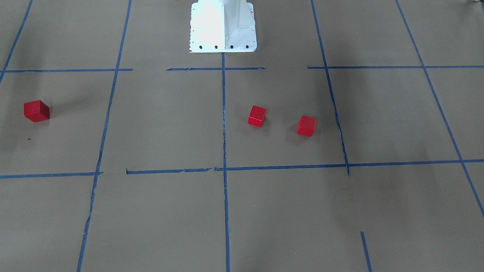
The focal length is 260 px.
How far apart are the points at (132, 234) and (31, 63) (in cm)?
75.7
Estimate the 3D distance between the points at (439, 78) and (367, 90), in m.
0.309
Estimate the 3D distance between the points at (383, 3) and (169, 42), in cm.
97.5
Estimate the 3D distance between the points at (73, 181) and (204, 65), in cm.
59.1
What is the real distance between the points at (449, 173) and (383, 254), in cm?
37.2
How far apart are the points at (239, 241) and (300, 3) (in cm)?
101.6
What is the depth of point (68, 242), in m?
0.726
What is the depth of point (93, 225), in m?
0.750
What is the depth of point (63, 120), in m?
0.881
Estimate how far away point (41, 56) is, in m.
0.979
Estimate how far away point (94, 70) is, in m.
0.968
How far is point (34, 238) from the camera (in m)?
0.731
